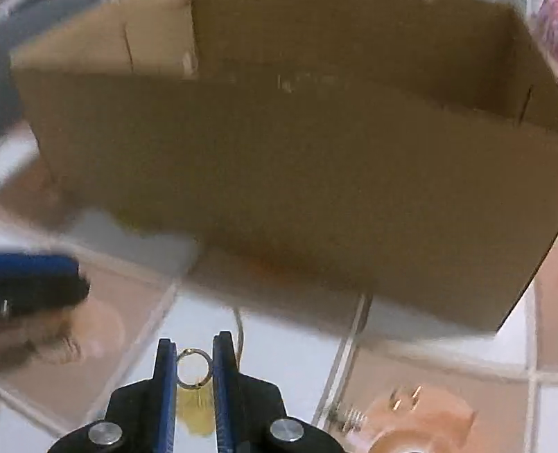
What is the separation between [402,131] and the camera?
14.5 cm

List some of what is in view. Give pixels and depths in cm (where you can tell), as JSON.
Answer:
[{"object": "gold hoop earring", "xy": [194, 386]}, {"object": "box", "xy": [300, 178], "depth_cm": 18.1}, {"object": "ring", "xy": [401, 396]}, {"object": "charm", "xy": [355, 420], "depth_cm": 17.1}]

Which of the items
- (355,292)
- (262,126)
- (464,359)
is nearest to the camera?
(262,126)

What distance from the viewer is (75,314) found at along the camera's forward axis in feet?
0.693

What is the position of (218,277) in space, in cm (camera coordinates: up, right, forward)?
(-2.8, -3.3, 22.9)

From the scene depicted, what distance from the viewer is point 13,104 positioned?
1.343 metres

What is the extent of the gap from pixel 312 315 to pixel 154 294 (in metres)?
0.086

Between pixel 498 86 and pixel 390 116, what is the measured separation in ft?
0.750

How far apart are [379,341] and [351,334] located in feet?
0.047

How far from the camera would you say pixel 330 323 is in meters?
0.208

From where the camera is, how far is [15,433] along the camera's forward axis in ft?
0.519

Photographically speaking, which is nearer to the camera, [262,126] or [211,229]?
[262,126]

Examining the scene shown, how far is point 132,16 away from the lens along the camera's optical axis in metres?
0.297

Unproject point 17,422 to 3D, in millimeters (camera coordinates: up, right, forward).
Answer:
(-96, -123, 162)

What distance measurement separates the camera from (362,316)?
21.0 cm

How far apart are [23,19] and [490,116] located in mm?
1514

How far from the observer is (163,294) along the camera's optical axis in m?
0.222

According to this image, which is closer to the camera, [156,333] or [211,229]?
[156,333]
